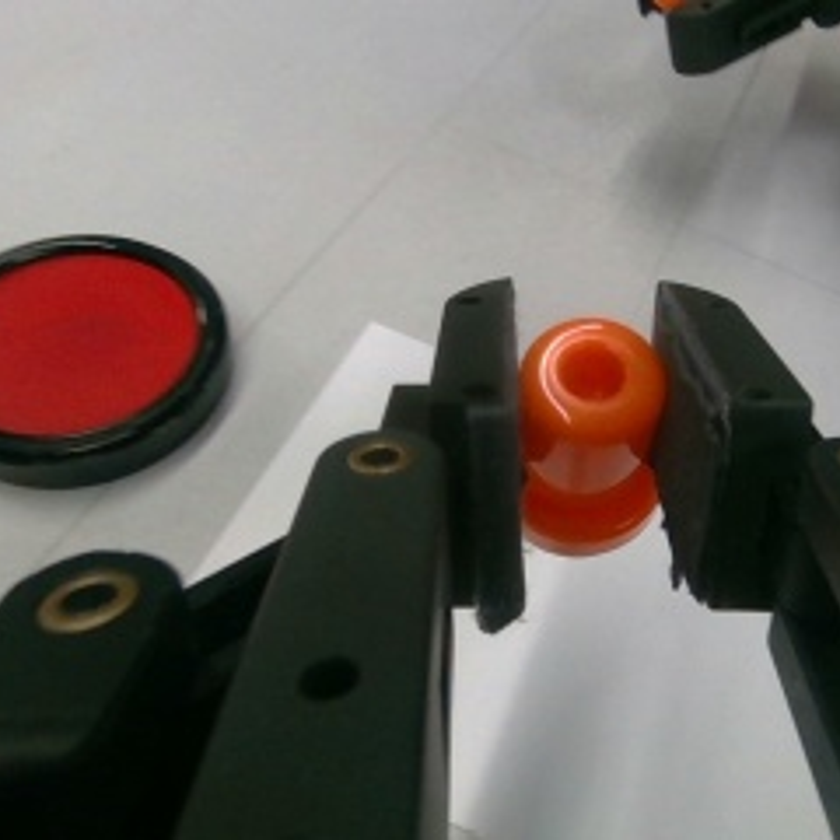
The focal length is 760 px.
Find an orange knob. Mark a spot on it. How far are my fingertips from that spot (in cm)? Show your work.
Where the fingertips would meet: at (565, 387), depth ~ 10.8 cm
Orange knob: at (589, 365), depth ~ 9.9 cm
Ahead = object depth - fingertip depth = 9.9 - 10.8 = -0.9 cm
Right of the fingertips ~ 0.3 cm
Down from the fingertips ~ -0.2 cm
Distance = sqrt(ahead**2 + right**2 + down**2) = sqrt((-0.9)**2 + 0.3**2 + (-0.2)**2) = 1.0 cm
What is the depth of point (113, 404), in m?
0.17
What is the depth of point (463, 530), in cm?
7.9
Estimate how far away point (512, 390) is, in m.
0.08
